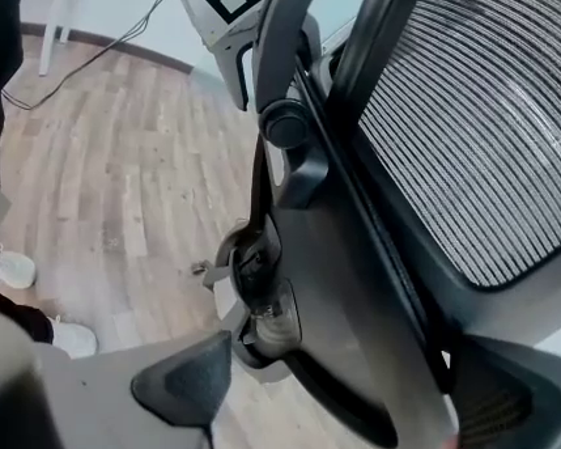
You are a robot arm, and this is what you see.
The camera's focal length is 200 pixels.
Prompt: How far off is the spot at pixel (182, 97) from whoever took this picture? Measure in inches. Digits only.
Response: 57.6

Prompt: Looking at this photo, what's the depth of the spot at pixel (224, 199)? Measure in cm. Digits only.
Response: 126.1

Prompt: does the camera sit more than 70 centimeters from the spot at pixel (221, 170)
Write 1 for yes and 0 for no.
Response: 1

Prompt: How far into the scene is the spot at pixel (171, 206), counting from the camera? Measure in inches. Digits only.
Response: 40.0

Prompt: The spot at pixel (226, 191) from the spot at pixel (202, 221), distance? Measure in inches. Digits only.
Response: 12.0

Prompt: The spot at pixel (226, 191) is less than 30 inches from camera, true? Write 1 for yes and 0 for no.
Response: 0

